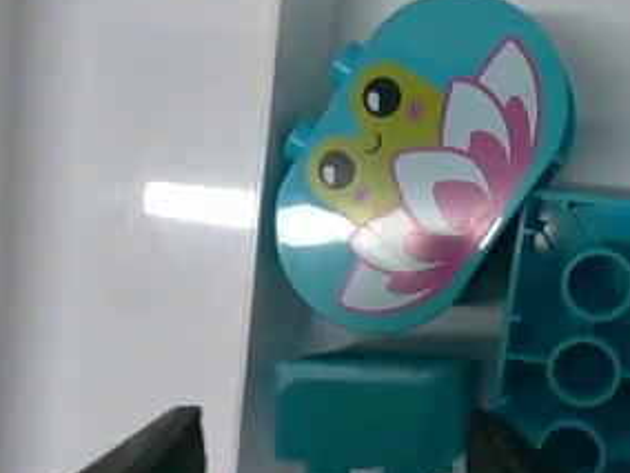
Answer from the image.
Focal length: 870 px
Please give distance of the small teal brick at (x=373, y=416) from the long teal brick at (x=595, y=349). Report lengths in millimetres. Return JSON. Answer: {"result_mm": 42}
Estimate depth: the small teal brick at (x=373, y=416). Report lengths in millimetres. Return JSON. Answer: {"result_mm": 157}
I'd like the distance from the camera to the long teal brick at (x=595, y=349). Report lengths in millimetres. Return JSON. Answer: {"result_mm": 156}
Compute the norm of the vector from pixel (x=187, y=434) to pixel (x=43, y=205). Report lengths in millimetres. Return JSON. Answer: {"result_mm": 100}
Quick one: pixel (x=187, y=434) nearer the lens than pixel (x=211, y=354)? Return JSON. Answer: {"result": true}
